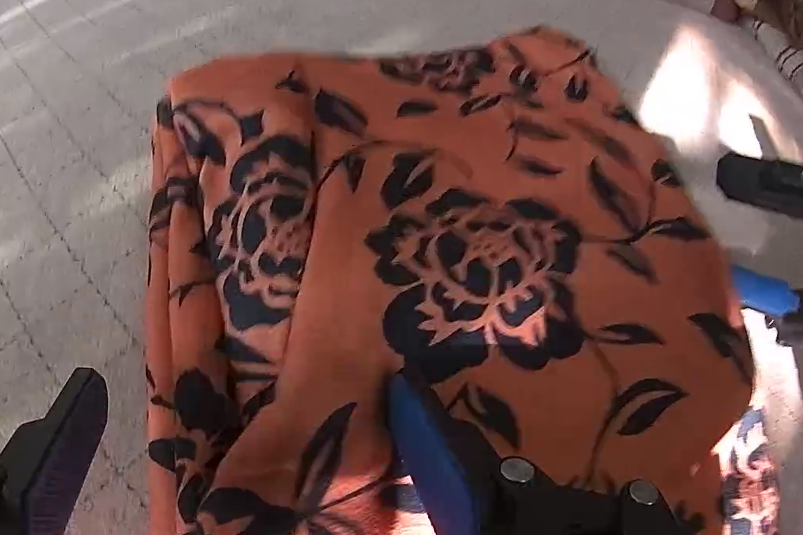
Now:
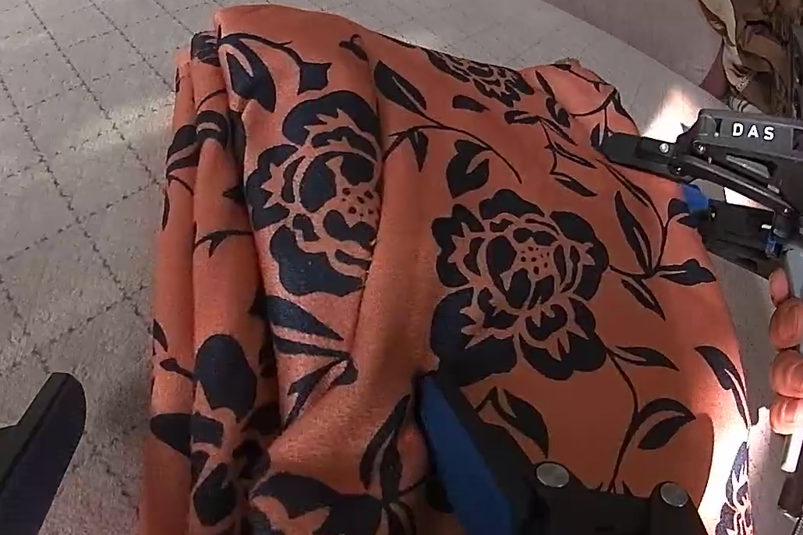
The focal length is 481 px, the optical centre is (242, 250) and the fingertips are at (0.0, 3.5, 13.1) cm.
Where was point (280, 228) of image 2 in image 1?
[229, 274]
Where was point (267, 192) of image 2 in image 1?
[220, 243]
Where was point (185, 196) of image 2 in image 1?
[162, 255]
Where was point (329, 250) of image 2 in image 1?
[263, 287]
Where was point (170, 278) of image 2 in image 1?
[155, 327]
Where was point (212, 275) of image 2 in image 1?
[182, 322]
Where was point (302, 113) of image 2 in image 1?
[243, 164]
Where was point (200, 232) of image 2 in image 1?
[172, 286]
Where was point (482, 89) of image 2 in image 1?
[435, 86]
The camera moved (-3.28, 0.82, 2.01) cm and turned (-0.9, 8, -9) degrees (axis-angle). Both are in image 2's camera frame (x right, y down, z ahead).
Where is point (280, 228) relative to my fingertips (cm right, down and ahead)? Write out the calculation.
Match in image 1: (229, 274)
Lens distortion: small
Corrected for the turn = (229, 274) rotated by (0.9, -8, 9) degrees = (158, 259)
Disparity in x = 158 - 280 = -122 px
Pixels from centre = 158 - 242 = -84 px
Depth = (focal length × move right - pixels from centre × move ahead) / disparity = (481 × (-3.28) - (-84) × 2.01) / (-122) = (-1577.68 - (-168.84)) / (-122) = -1408.84 / (-122) = 11.5 cm
Right of the camera = (x - centre x) × depth / focal length = (280 - 242) × 11.5 / 481 = 0.9 cm
Down from the camera = (y - centre y) × depth / focal length = (228 - 250) × 11.5 / 481 = -0.5 cm
Offset = (right, down, depth) - fingertips = (0.9, -0.5, 11.5) - (0.0, 3.5, 13.1) = (0.9, -4.0, -1.6) cm
Would closing now pinch that exact spot? no
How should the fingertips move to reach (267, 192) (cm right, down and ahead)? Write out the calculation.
Match in image 1: (220, 243)
Lens distortion: small
Corrected for the turn = (220, 243) rotated by (0.9, -8, 9) degrees = (154, 227)
Disparity in x = 154 - 267 = -113 px
Pixels from centre = 154 - 242 = -88 px
Depth = (focal length × move right - pixels from centre × move ahead) / disparity = (481 × (-3.28) - (-88) × 2.01) / (-113) = (-1577.68 - (-176.88)) / (-113) = -1400.8 / (-113) = 12.4 cm
Right of the camera = (x - centre x) × depth / focal length = (267 - 242) × 12.4 / 481 = 0.6 cm
Down from the camera = (y - centre y) × depth / focal length = (192 - 250) × 12.4 / 481 = -1.5 cm
Offset = (right, down, depth) - fingertips = (0.6, -1.5, 12.4) - (0.0, 3.5, 13.1) = (0.6, -5.0, -0.7) cm
Would closing now pinch that exact spot? no
